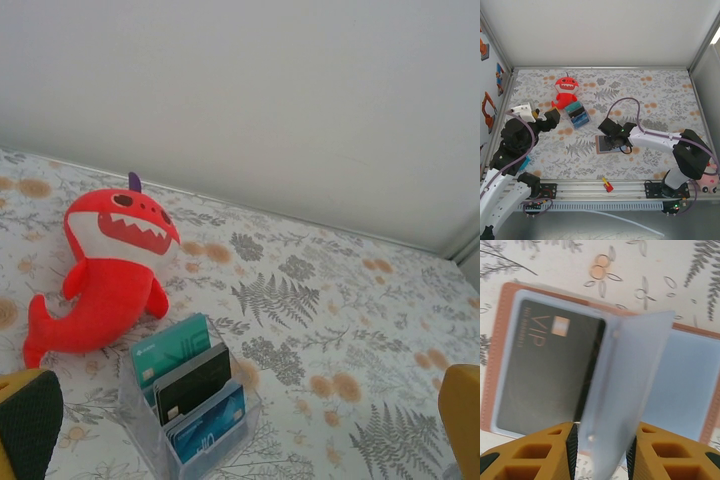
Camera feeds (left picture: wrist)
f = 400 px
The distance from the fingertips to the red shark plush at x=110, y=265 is 32.7 cm.
